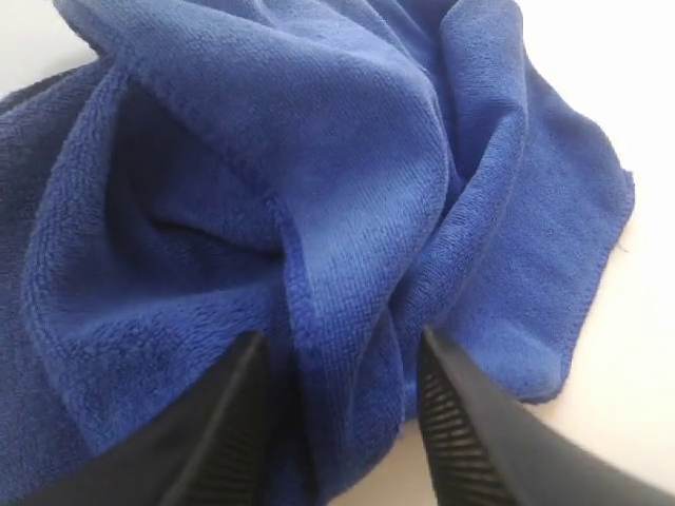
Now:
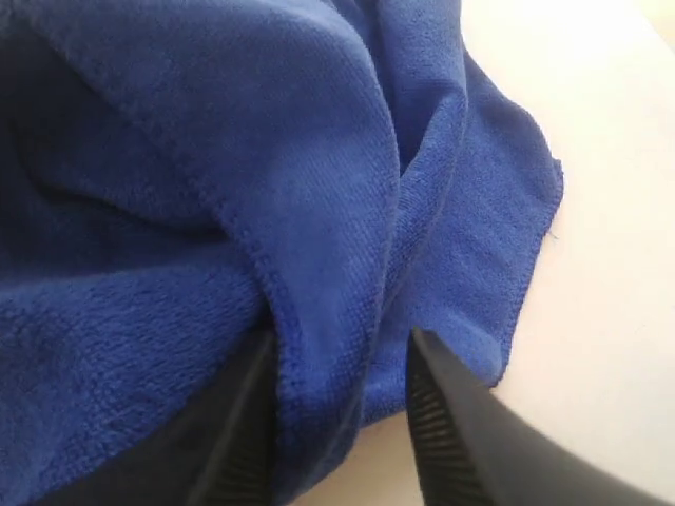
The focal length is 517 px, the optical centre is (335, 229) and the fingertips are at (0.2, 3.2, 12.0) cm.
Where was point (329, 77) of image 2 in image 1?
[388, 114]
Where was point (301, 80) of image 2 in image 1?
[364, 118]
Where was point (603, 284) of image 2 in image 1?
out of view
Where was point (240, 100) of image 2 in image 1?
[312, 137]
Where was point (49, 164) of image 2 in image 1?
[159, 201]
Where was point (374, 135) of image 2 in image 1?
[427, 163]
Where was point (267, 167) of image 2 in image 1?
[332, 193]
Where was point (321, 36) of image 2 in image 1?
[382, 77]
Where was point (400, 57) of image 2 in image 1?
[461, 79]
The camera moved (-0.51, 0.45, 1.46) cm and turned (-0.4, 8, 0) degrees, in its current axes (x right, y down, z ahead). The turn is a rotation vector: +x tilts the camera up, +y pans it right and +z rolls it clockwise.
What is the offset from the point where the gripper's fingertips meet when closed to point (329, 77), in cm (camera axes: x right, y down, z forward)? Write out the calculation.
Match in image 1: (388, 114)
Lens distortion: small
Corrected for the turn = (388, 114) rotated by (0.4, -8, 0) degrees = (316, 111)
Disparity in y = 111 - 77 = 34 px
Pixels from centre = 111 - 229 = -118 px
Depth = (focal length * move down - pixels from centre * move ahead) / disparity = (517 * 0.45 - (-118) * 1.46) / 34 = (232.65 - (-172.28)) / 34 = 404.93 / 34 = 11.9 cm
Right of the camera = (x - centre x) * depth / focal length = (329 - 335) * 11.9 / 517 = -0.1 cm
Down from the camera = (y - centre y) * depth / focal length = (77 - 229) * 11.9 / 517 = -3.5 cm
Offset = (right, down, depth) - fingertips = (-0.1, -3.5, 11.9) - (0.2, 3.2, 12.0) = (-0.3, -6.7, -0.1) cm
If I closed now, would that point be between the fingertips? no
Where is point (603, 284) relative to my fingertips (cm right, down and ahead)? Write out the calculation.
Match in image 1: out of view, so can't triangulate
Estimated depth ≈ 27.2 cm
Right of the camera ≈ 13.9 cm
Down from the camera ≈ 2.8 cm
Offset = (right, down, depth) - fingertips = (13.9, 2.8, 27.2) - (0.2, 3.2, 12.0) = (13.7, -0.4, 15.2) cm
If I closed now, would that point be between the fingertips? no
